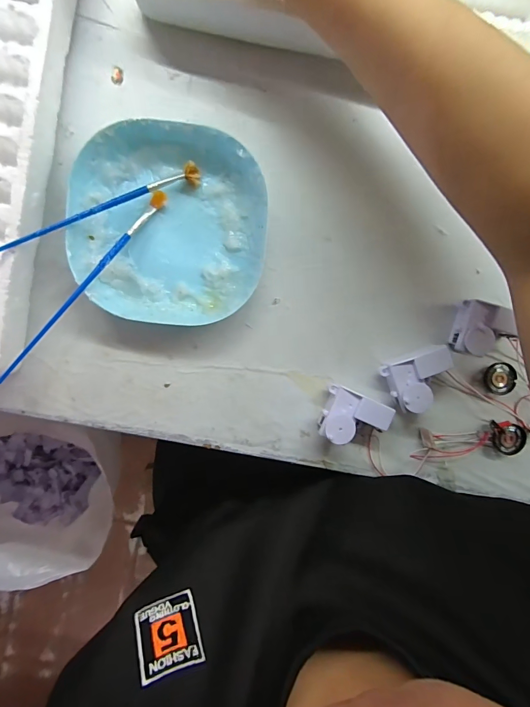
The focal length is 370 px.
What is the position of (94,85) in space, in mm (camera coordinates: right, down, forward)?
(-122, -192, 263)

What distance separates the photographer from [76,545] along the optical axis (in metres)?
0.596

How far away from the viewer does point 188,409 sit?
11.20 inches

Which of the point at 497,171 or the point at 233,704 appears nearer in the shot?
the point at 233,704

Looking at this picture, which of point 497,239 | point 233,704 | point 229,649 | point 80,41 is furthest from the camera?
point 80,41

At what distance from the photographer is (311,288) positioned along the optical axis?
28.9 cm

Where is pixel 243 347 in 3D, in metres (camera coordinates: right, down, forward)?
(-0.016, -0.005, 0.284)

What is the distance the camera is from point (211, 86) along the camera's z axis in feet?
0.877

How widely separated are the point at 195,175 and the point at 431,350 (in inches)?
8.43

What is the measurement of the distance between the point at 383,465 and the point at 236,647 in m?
0.169

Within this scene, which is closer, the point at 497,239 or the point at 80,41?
the point at 497,239

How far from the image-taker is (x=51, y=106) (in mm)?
244

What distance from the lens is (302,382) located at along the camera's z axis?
0.290m

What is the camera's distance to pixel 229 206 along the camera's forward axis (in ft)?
0.887

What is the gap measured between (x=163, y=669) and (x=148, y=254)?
0.248 m

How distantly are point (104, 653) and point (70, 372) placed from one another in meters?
0.178

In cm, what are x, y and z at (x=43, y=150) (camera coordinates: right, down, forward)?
(-14.7, -13.5, 24.5)

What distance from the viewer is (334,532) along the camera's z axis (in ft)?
0.865

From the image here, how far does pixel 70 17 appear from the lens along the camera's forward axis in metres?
0.246

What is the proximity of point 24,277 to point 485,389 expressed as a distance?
1.173ft

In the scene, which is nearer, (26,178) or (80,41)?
(26,178)

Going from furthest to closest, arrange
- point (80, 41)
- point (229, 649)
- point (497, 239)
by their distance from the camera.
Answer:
point (80, 41) → point (497, 239) → point (229, 649)

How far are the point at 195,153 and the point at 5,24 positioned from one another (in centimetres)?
14.4
